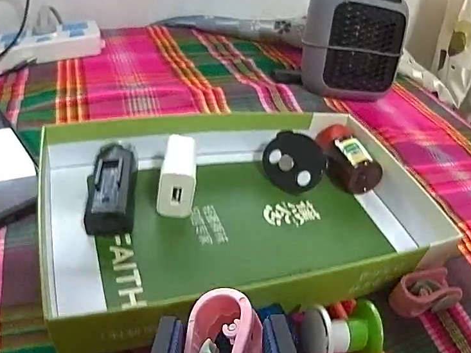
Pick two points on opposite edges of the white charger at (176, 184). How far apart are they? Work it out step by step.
Physical span: about 5.1 cm
Edges: (172, 217), (184, 136)
Apparent span = sqrt((184 - 172)^2 + (217 - 136)^2) = 82 px
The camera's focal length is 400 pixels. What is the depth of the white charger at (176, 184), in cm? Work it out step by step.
Depth = focal length * physical span / apparent span = 400 * 5.1 / 82 = 24.9 cm
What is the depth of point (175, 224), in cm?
23.6
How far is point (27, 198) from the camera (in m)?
0.238
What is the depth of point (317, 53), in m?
0.371
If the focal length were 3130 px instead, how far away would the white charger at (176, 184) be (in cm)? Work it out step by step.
Depth = focal length * physical span / apparent span = 3130 * 5.1 / 82 = 194.7 cm
